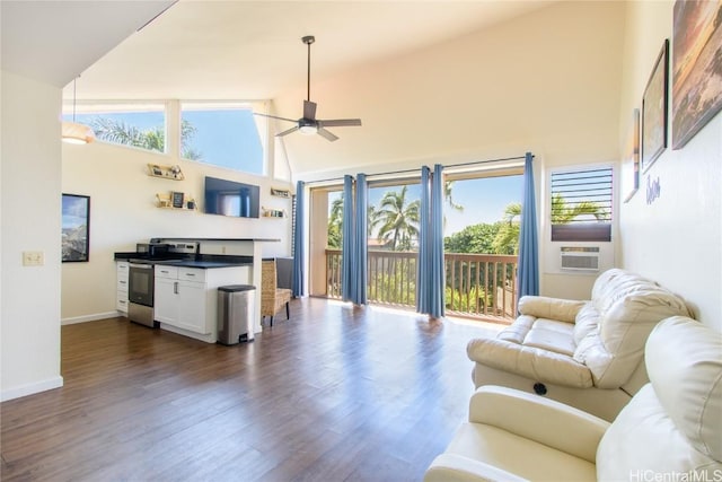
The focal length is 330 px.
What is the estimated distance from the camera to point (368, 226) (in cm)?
634

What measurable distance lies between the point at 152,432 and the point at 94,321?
3728 mm

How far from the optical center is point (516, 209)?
527cm

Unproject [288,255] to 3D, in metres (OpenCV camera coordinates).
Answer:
(-1.72, 0.35, 7.75)

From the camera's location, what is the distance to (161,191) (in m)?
5.54

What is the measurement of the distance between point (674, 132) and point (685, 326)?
3.81 feet

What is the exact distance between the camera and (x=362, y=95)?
5.44 meters

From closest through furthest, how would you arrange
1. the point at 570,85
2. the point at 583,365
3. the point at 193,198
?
the point at 583,365, the point at 570,85, the point at 193,198

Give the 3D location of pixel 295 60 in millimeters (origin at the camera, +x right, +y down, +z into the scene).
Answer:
(-940, -2570, 4676)

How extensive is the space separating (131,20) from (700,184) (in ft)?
10.1

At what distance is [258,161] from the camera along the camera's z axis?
23.5ft

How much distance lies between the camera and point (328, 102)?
588cm

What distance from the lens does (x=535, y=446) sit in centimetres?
129

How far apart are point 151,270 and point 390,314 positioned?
3656 millimetres

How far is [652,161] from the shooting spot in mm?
2238

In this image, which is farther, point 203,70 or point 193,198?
point 193,198

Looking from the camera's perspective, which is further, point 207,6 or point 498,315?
point 498,315

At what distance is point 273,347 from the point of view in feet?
12.4

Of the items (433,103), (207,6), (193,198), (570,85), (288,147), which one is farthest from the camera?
(288,147)

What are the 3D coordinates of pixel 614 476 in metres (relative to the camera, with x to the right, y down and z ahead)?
(0.74, 0.69, 0.96)

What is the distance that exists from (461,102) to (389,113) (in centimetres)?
118

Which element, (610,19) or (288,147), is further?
(288,147)

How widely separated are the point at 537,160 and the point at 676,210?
3.22 metres
